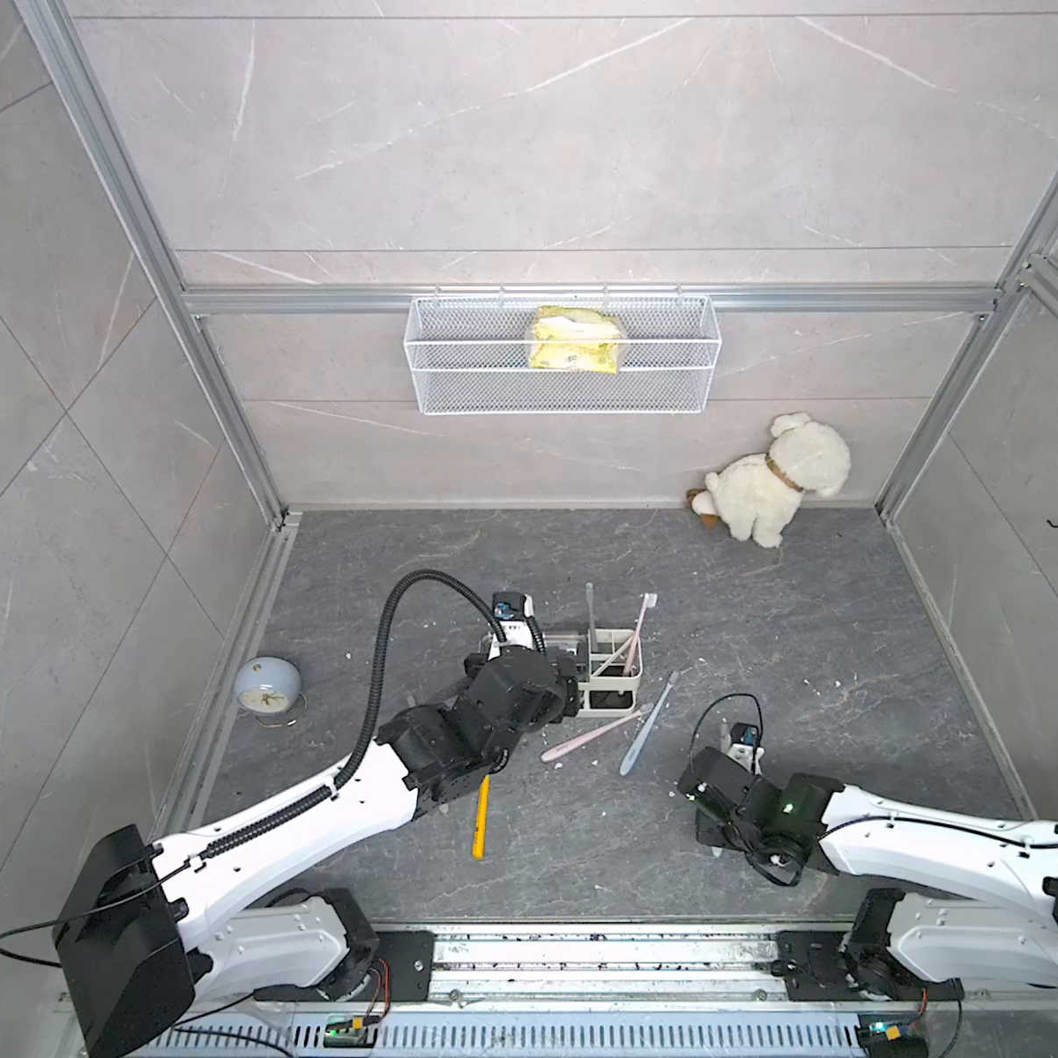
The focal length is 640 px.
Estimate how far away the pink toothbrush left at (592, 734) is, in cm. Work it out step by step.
True span ≈ 17.5 cm
Endpoints: (539, 760), (644, 707)
Span in the image = sqrt((644 - 539)^2 + (760 - 707)^2) = 118 px
Depth = focal length * true span / span in the image = 640 * 17.5 / 118 = 94.9 cm
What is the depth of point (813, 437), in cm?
106.4
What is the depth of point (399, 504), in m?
1.270
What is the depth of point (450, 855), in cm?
83.6
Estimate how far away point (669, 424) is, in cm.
112.1
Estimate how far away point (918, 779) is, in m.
0.900
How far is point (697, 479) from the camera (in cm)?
119.5
